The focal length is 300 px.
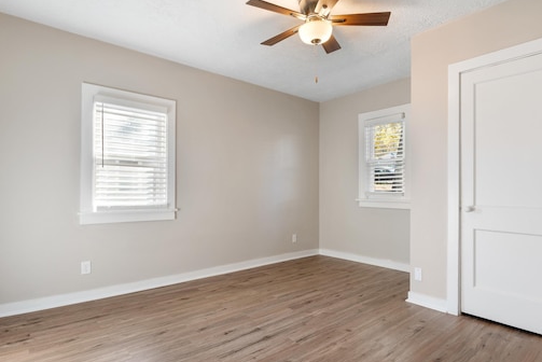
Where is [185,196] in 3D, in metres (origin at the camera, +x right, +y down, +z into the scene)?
(-1.09, 0.21, 4.03)

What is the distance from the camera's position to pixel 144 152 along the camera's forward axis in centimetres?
370

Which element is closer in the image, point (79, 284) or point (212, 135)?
point (79, 284)

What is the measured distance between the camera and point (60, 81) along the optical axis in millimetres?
3265

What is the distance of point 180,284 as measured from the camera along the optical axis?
379 centimetres

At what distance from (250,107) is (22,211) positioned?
9.79 feet

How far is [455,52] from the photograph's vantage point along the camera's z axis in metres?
2.80

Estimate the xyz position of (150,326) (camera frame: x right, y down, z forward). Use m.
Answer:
(-1.02, 1.25, 2.64)

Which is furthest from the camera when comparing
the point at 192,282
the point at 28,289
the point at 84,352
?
the point at 192,282

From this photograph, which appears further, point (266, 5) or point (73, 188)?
point (73, 188)

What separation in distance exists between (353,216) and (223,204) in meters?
2.15

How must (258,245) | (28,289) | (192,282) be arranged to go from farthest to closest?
1. (258,245)
2. (192,282)
3. (28,289)

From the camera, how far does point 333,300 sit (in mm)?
3139

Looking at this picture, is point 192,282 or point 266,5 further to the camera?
point 192,282

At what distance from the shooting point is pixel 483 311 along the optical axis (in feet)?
8.29

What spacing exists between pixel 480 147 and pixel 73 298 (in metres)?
4.21

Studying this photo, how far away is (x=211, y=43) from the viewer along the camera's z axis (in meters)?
3.44

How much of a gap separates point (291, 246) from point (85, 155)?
126 inches

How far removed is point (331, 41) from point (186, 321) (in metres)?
2.81

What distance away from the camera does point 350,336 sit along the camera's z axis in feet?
7.64

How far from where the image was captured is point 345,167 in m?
5.14

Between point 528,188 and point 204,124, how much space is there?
363 cm

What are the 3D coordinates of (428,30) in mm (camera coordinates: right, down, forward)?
(1576, -1496, 2995)
